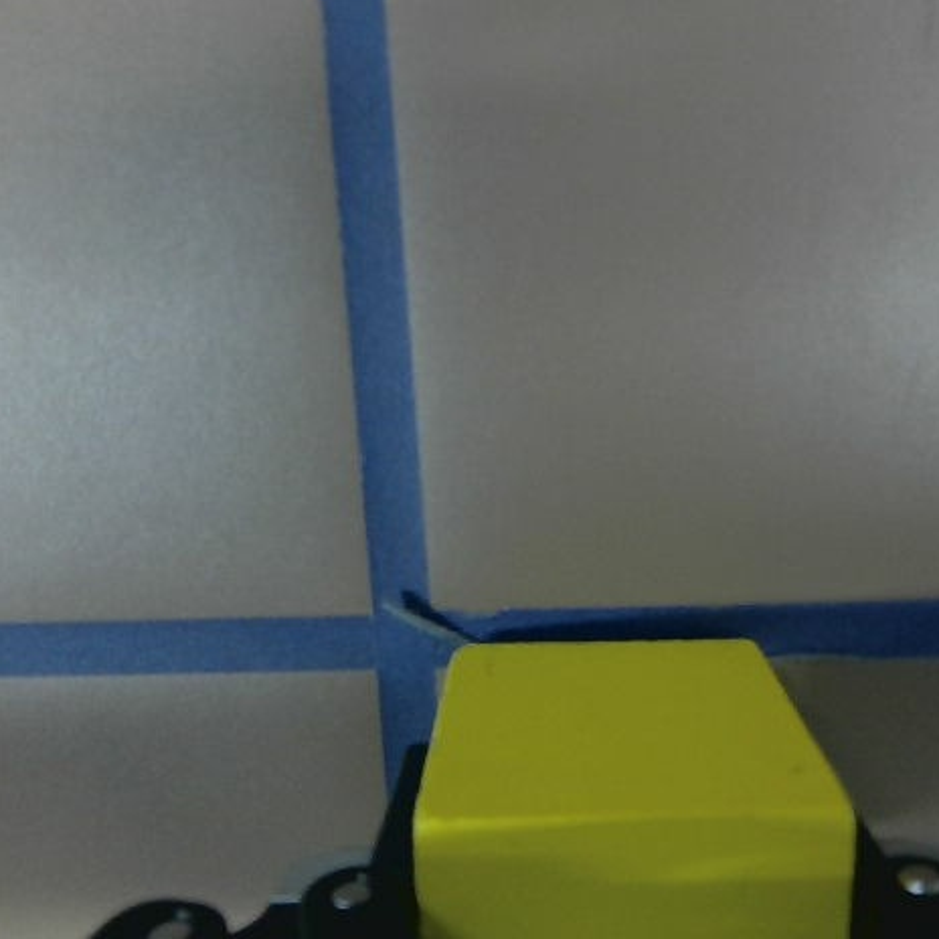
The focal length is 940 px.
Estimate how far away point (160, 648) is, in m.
0.170
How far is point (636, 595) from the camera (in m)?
0.163
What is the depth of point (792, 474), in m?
0.156
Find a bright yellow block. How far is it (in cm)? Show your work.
Pixel: (620, 788)
Endpoints: (421, 790), (840, 790)
Span in the image = 840 - 421 = 419 px
Real span ~ 5.3 cm
Depth = focal length * real span / span in the image = 940 * 5.3 / 419 = 11.9 cm
